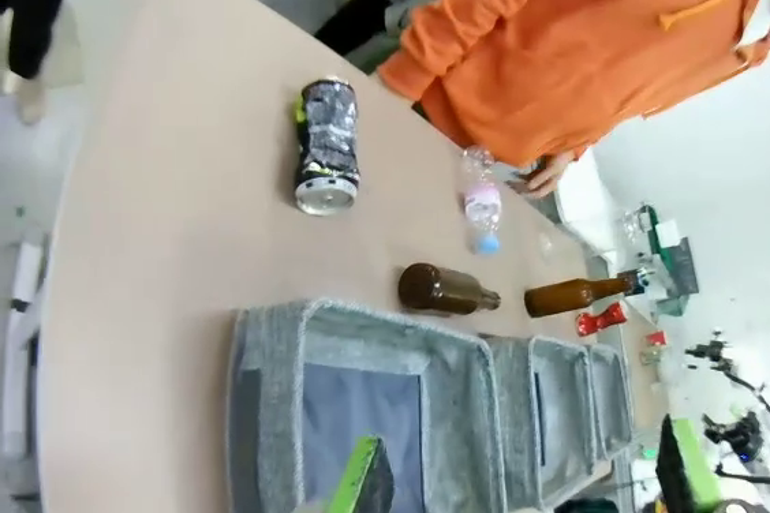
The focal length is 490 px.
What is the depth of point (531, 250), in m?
0.94
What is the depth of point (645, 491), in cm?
187.4
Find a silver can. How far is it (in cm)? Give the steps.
Location: (329, 145)
Edges: (298, 147), (356, 146)
Apparent size = √((356 − 298)² + (147 − 146)²) = 58 px
True size ≈ 5.5 cm
Distance = focal length × true size / apparent size = 490 × 5.5 / 58 = 46.5 cm
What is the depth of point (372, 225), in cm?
53.7
